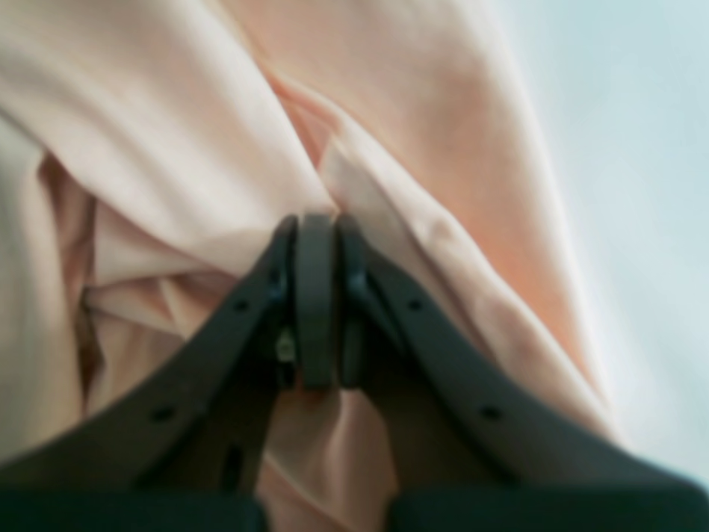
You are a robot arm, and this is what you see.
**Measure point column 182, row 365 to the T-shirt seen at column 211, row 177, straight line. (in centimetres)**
Point column 182, row 365 and the T-shirt seen at column 211, row 177 sit about 6.6 cm from each other.

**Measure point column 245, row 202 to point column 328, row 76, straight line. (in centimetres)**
Point column 245, row 202 and point column 328, row 76 sit about 4.3 cm from each other.

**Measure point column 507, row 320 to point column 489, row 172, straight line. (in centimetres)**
Point column 507, row 320 and point column 489, row 172 sit about 3.8 cm from each other.

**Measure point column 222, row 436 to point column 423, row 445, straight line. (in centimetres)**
Point column 222, row 436 and point column 423, row 445 sit about 3.4 cm from each other.

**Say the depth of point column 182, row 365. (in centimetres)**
From where the picture was taken, point column 182, row 365 is about 6.6 cm away.

